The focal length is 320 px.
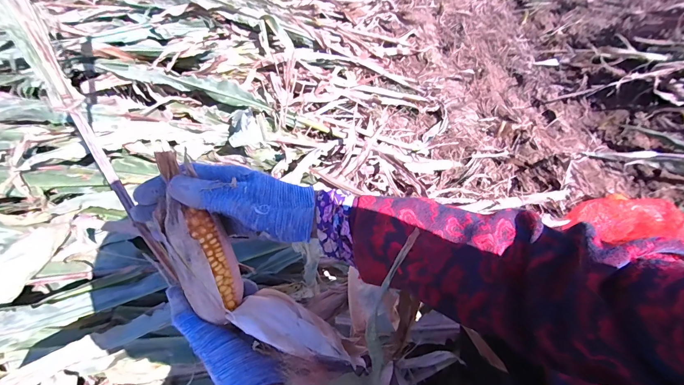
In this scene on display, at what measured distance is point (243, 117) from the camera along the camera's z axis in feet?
3.00

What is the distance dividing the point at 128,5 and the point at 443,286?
171.0cm

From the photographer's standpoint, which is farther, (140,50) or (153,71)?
(140,50)

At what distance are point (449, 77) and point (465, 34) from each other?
0.42m

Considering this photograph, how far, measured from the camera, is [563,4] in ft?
5.98

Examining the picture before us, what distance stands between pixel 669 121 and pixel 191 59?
1.94 metres

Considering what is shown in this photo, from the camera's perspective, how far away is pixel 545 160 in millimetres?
1109

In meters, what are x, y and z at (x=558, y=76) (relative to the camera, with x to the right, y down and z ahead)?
(1.013, -0.542, 1.462)

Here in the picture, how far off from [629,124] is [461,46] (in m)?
0.79

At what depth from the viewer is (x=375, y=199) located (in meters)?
0.30

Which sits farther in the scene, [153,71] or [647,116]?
[647,116]

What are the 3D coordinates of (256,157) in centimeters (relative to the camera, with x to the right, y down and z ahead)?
(-26.0, -10.8, 96.9)

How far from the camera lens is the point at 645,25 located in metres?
1.49

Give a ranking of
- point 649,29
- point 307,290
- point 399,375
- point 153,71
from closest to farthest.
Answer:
point 307,290 < point 399,375 < point 153,71 < point 649,29

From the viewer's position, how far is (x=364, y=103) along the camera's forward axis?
1.24m

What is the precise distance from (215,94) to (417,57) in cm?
94.1

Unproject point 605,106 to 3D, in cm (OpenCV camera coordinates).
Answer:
(112.2, -36.9, 132.6)

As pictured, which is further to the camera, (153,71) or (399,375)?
(153,71)

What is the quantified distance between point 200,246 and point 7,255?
71.8cm

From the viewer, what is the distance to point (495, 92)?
135.9 centimetres

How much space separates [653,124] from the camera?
4.155 ft

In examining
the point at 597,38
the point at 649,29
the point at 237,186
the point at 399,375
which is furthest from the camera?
the point at 597,38

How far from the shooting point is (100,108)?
1028 mm
